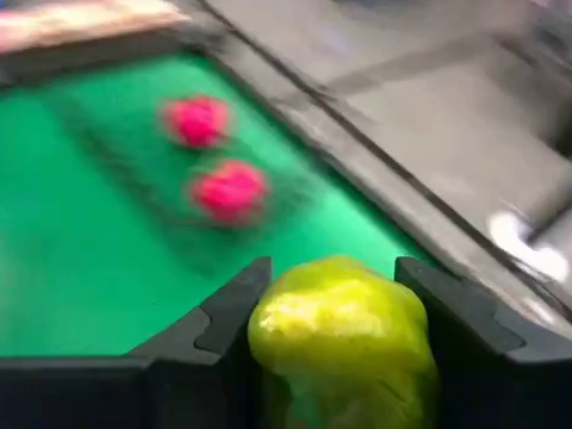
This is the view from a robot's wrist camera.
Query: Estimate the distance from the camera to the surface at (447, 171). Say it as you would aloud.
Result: One hundred ninety-one centimetres.
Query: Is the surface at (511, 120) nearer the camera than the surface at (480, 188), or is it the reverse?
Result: The surface at (480, 188).
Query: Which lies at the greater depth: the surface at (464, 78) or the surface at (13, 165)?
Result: The surface at (464, 78).
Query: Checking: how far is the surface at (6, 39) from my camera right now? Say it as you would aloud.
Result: Fifty-five centimetres.
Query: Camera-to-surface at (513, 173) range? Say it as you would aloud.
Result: Two hundred centimetres.
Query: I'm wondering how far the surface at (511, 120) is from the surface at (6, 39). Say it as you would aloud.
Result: Two hundred fifty-six centimetres.
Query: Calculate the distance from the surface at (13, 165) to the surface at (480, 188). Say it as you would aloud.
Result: One hundred ninety centimetres.
